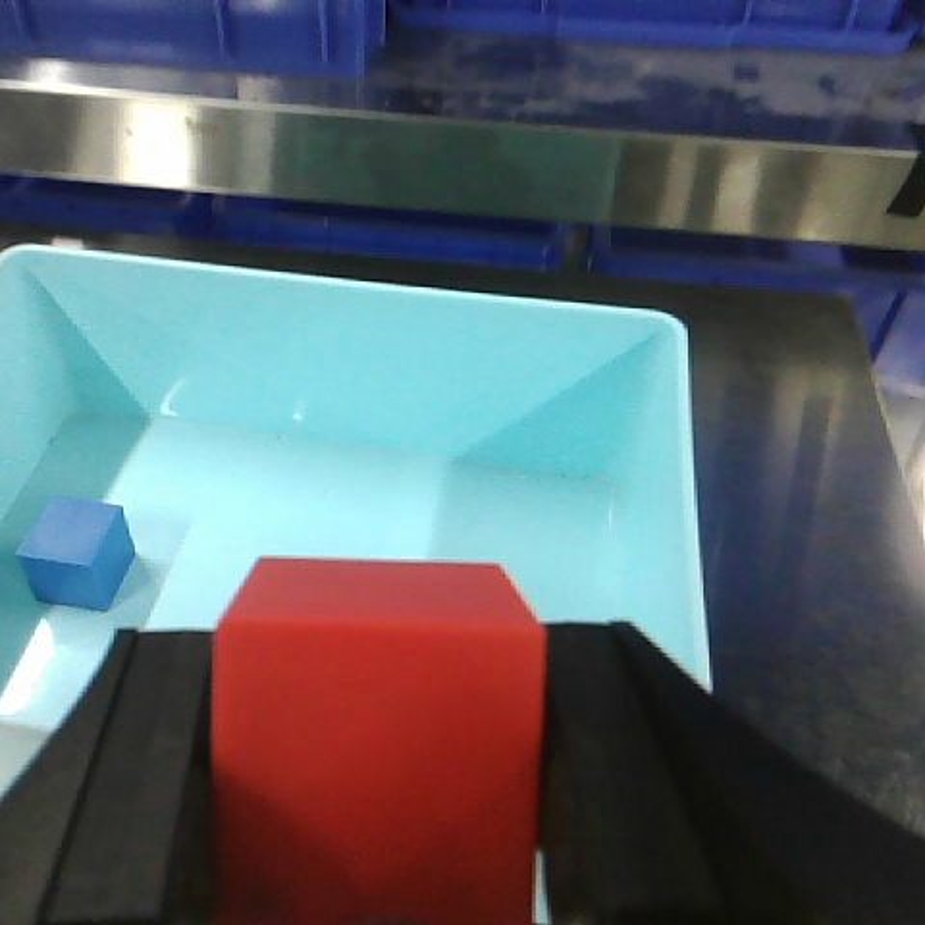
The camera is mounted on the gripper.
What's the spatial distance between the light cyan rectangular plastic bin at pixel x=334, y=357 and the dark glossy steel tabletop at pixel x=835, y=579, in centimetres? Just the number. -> 25.5
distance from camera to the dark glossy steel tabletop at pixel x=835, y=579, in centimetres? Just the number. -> 44.3
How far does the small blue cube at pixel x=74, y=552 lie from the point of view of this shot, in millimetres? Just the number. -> 403
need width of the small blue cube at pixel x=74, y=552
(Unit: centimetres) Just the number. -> 5.0
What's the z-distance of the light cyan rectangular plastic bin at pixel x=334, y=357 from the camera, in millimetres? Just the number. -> 462
